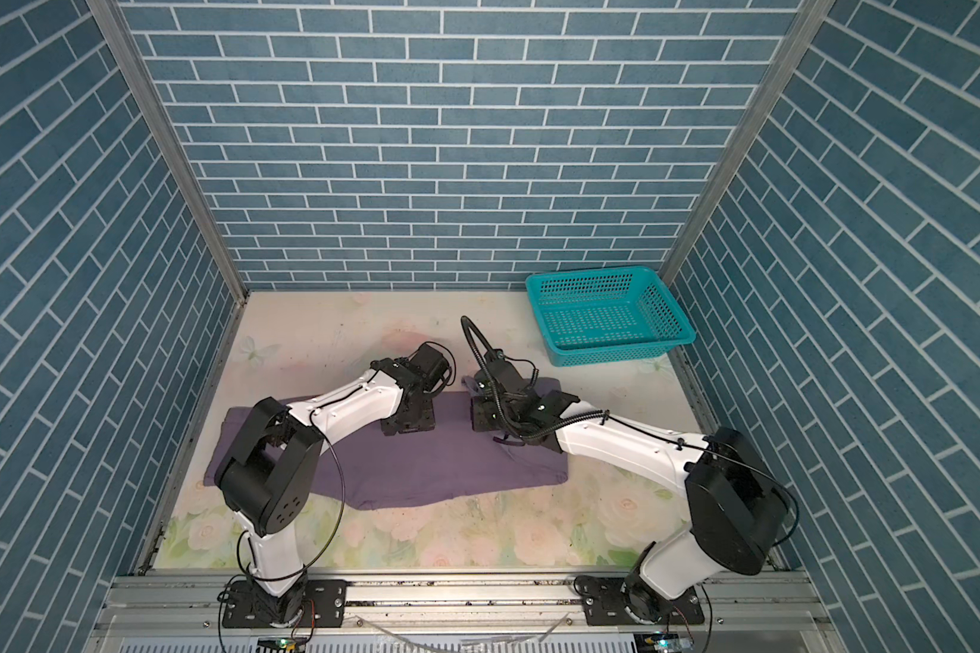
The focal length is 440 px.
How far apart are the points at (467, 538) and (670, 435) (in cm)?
46.1
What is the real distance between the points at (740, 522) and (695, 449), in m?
0.078
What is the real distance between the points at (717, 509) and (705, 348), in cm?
74.9
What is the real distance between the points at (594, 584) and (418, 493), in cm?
35.0
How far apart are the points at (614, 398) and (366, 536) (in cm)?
62.7
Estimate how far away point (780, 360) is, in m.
0.840
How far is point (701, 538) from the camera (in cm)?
47.7
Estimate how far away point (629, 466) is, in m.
0.539
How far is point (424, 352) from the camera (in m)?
0.758
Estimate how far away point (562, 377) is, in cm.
103.9
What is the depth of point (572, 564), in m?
0.799
